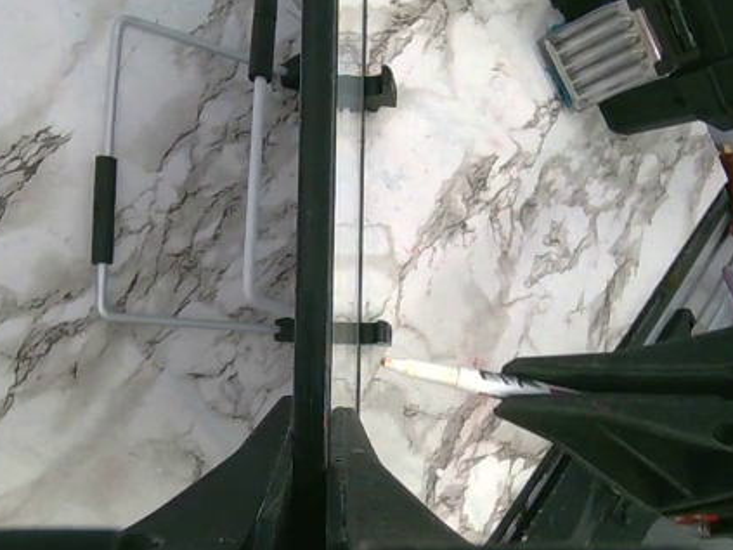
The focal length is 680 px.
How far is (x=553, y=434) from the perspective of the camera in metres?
0.261

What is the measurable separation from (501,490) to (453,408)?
80mm

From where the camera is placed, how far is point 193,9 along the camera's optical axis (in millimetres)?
377

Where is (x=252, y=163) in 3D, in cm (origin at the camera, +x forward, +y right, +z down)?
(38.3, -6.4, -6.1)

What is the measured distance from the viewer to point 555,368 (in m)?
0.258

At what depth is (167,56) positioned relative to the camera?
0.365 meters

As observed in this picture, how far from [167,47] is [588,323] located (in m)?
0.392

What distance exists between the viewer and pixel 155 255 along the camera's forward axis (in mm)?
350

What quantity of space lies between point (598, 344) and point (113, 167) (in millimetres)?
420

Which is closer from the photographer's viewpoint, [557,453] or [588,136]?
[557,453]

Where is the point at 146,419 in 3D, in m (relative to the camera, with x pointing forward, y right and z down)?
(0.338, -0.113, 0.074)

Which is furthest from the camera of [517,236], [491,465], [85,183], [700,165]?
[700,165]

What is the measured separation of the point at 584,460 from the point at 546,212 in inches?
12.40

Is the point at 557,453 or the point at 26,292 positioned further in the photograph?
the point at 557,453

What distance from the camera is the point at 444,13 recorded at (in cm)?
49.8

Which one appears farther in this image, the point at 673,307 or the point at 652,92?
the point at 673,307

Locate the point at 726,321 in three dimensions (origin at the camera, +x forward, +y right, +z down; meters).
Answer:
(0.718, 0.377, 0.050)

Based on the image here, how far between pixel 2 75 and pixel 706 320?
0.650 metres

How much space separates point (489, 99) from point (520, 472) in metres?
0.280

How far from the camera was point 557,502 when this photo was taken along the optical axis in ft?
1.745

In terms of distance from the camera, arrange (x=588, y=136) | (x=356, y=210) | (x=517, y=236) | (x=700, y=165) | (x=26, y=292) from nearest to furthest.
(x=26, y=292) < (x=356, y=210) < (x=517, y=236) < (x=588, y=136) < (x=700, y=165)

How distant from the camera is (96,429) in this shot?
0.323 metres

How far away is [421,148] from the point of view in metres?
0.473
